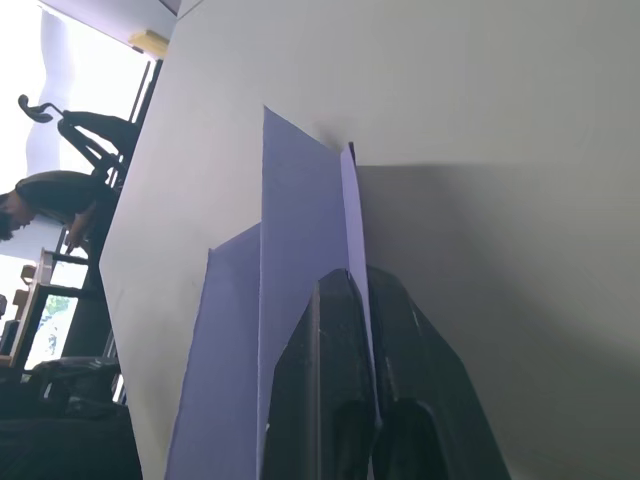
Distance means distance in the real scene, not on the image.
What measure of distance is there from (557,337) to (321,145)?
0.09 metres

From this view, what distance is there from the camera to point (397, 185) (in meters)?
0.14

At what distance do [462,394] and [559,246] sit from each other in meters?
0.05

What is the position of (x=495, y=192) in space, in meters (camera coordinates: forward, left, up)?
(0.105, -0.047, 0.012)

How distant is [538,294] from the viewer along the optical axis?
91mm

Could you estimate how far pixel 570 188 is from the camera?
0.09 meters

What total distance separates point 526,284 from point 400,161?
0.06 metres

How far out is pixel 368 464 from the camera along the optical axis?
6.4cm

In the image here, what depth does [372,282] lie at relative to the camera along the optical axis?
0.08 meters

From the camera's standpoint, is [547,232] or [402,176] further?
[402,176]

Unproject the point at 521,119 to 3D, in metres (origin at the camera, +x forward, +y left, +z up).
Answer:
(0.105, -0.054, 0.032)

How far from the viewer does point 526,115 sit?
0.10m

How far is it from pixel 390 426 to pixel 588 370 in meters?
0.05

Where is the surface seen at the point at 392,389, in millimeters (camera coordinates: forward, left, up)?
(60, -11, -23)

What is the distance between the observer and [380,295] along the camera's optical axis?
75 mm

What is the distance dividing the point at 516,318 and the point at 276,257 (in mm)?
61

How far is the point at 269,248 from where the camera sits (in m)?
0.10

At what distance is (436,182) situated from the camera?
0.12 m

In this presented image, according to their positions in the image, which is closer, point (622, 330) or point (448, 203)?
point (622, 330)

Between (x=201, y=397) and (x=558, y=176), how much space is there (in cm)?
14.1

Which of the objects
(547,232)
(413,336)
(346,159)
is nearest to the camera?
(413,336)

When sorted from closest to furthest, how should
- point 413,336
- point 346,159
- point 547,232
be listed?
point 413,336 → point 547,232 → point 346,159

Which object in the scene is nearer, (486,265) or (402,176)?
(486,265)
